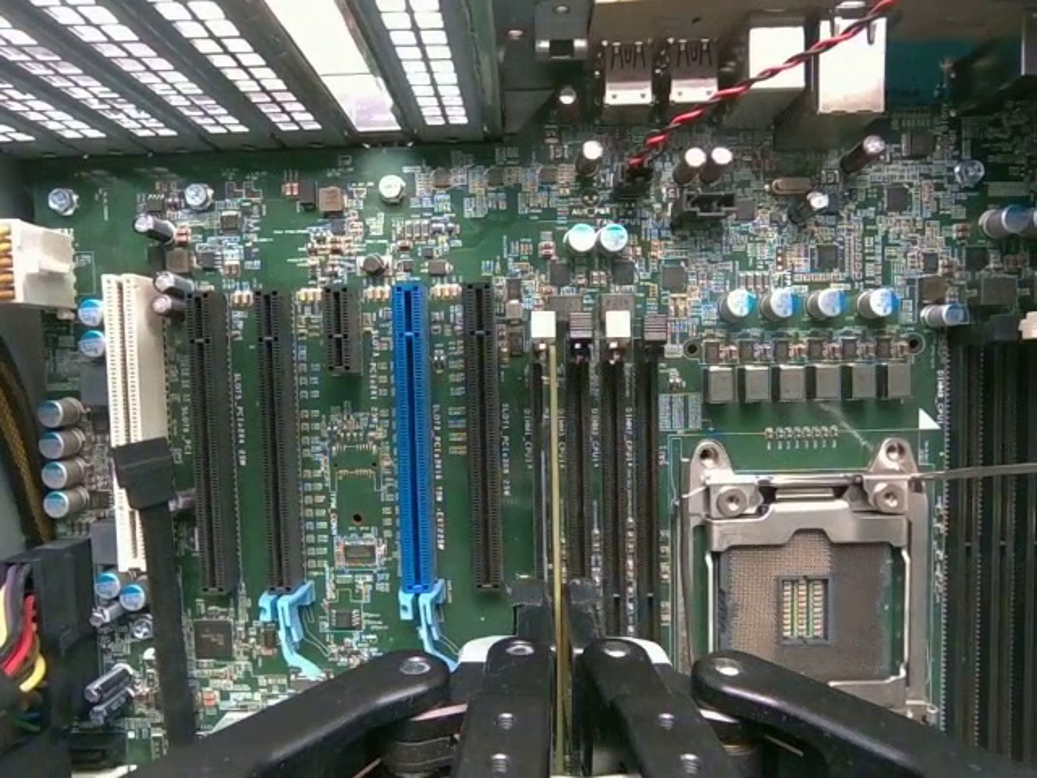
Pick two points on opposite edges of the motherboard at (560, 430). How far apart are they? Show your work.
True size ~ 26.7 cm
Edges: (55, 455), (947, 412)
Size in the image = sqrt((947 - 55)**2 + (455 - 412)**2) = 893 px
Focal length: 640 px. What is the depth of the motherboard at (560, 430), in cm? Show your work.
Depth = focal length * true size / size in the image = 640 * 26.7 / 893 = 19.1 cm
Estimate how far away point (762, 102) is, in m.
0.168
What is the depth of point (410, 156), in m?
0.189
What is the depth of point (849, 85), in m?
0.158
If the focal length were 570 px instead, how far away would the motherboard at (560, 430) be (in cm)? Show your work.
Depth = focal length * true size / size in the image = 570 * 26.7 / 893 = 17.0 cm
